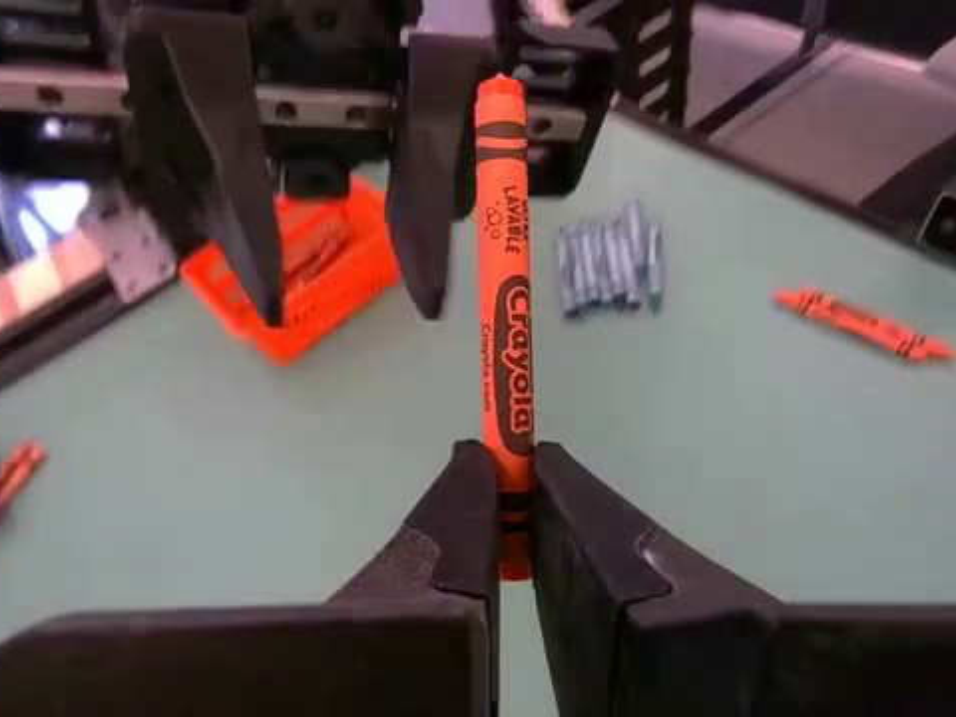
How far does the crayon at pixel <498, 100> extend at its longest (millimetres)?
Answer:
78 millimetres.
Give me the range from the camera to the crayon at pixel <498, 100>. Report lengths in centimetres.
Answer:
10.2 centimetres.
